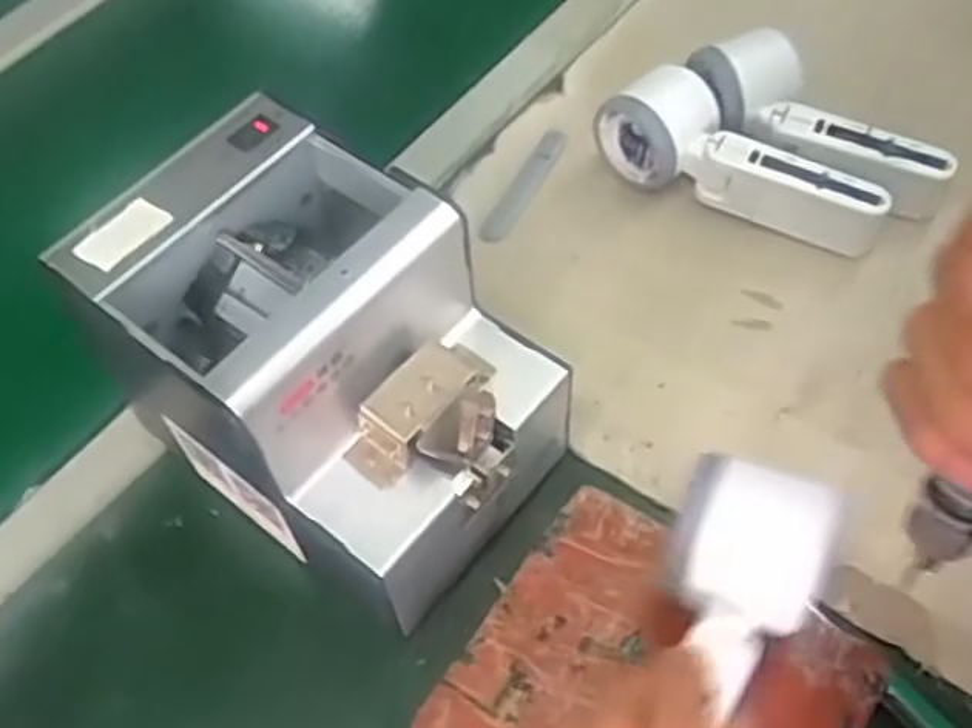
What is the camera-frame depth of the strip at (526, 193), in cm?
59.2
